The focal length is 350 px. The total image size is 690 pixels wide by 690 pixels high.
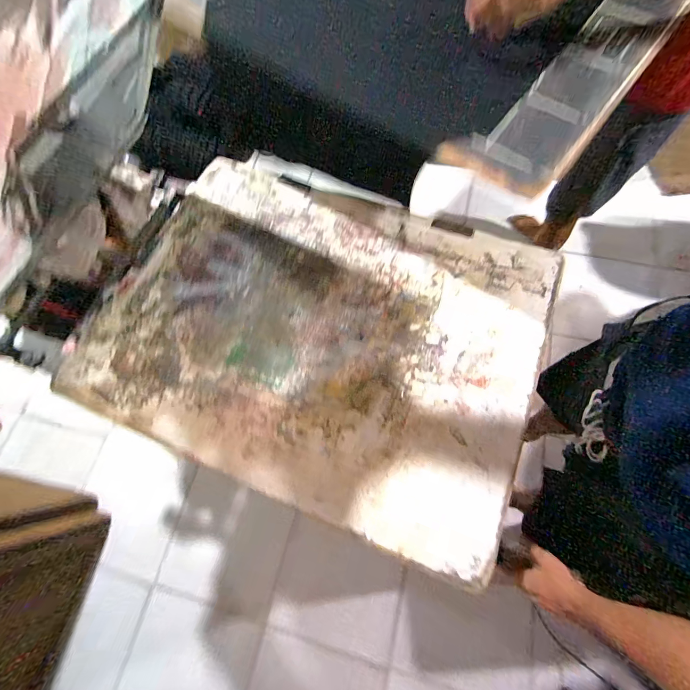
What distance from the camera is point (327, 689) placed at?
45.99 inches

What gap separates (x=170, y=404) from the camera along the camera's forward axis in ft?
2.017

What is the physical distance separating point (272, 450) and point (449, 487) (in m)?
0.287

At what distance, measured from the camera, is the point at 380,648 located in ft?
3.510

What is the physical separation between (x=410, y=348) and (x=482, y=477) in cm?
23.4

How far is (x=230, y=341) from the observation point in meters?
0.649

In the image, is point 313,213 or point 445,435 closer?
point 445,435

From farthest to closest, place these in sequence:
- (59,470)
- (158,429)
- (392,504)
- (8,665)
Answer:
1. (59,470)
2. (8,665)
3. (158,429)
4. (392,504)

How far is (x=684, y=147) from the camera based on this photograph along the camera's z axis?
1625 millimetres

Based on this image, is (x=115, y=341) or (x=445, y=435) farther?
(x=115, y=341)

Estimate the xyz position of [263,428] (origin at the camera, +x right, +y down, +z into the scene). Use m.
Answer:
(-0.135, 0.140, 0.587)

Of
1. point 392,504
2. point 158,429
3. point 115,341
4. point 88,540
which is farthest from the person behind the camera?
point 88,540

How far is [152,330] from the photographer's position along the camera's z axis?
67.2 cm

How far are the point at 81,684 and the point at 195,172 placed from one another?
149.1 centimetres

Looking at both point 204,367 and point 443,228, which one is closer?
point 204,367

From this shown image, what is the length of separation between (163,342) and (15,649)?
3.397 feet

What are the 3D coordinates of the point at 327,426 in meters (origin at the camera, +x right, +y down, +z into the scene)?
(-0.028, 0.136, 0.580)

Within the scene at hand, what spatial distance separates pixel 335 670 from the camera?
120.2 centimetres

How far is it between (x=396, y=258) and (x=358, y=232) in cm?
9.9

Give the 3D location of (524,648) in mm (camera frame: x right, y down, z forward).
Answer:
(554, 937, 1062)

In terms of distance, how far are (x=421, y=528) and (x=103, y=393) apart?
0.592 meters

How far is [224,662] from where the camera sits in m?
1.190

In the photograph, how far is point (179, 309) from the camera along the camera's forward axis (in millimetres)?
683
